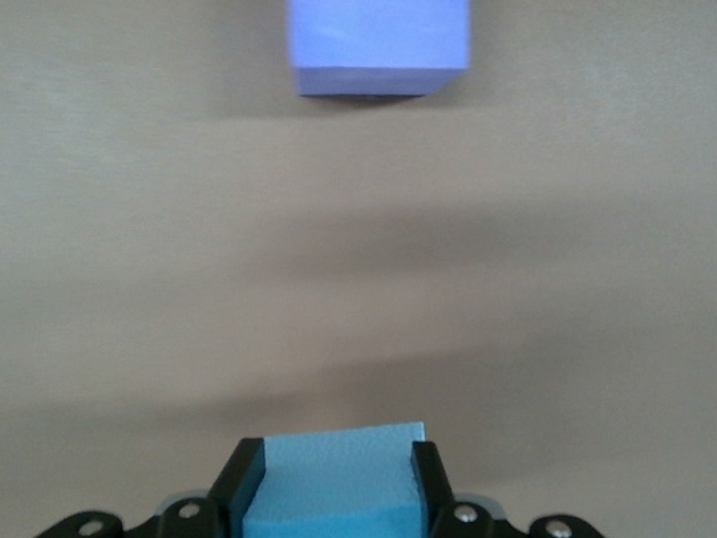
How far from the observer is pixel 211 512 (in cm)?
11.7

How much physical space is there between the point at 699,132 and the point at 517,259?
114 mm

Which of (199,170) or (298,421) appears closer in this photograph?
(199,170)

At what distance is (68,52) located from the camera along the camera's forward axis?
0.711ft

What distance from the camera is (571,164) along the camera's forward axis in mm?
250

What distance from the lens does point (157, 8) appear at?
21.8 cm

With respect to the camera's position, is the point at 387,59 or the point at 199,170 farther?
the point at 199,170

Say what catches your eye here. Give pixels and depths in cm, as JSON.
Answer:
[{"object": "blue block", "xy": [332, 512], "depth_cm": 12.7}, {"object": "purple block", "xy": [375, 24], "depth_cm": 17.5}]

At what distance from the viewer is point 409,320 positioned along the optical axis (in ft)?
0.832

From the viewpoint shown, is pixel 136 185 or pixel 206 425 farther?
pixel 206 425

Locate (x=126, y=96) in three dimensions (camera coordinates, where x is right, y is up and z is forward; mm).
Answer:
(-98, 73, 222)

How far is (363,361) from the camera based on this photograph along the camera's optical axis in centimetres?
25.5

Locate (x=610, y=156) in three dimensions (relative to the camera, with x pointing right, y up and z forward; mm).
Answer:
(125, 56, 251)

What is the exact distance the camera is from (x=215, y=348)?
0.803ft

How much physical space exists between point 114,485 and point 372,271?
0.164 meters

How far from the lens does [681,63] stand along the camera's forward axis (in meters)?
0.247

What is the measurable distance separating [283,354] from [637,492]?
0.724ft

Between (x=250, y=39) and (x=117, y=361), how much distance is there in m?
0.157
